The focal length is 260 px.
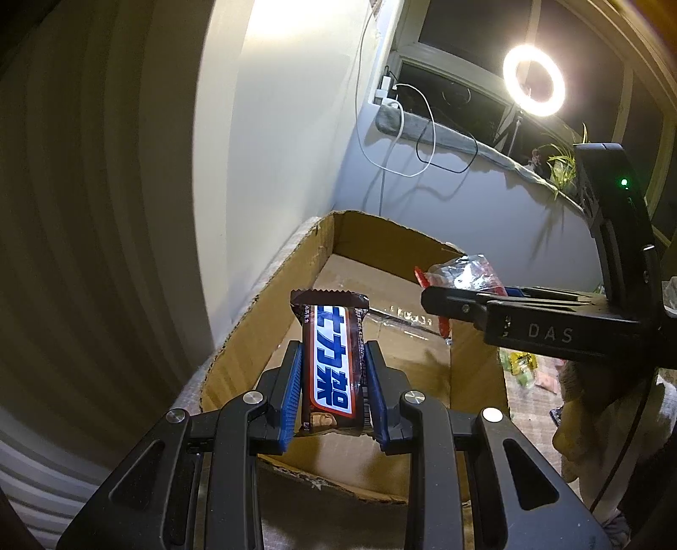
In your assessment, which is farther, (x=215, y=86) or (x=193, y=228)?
(x=193, y=228)

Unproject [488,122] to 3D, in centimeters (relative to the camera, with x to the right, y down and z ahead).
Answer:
(87.1, -89.5, 107.4)

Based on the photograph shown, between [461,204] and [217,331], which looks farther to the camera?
[461,204]

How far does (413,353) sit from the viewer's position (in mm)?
224

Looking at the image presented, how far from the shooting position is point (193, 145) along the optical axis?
9.2cm

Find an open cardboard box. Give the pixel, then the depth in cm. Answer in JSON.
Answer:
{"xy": [271, 305], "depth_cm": 17.5}

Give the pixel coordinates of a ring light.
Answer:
(534, 80)

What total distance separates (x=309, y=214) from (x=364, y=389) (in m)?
0.405

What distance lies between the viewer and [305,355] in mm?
109

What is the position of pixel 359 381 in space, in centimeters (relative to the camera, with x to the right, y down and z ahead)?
(1.1, 4.1, 10.1)

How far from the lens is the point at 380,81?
653 mm

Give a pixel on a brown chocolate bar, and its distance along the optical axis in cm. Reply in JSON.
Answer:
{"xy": [332, 360], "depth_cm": 10.7}

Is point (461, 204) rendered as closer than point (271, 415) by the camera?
No

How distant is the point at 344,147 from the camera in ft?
1.869

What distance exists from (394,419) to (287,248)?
29.9 cm

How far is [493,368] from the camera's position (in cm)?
15.8

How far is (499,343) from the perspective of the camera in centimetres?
9.3

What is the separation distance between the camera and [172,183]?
0.344 feet

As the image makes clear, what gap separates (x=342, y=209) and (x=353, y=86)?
42.7 cm

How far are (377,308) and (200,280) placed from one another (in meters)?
0.170
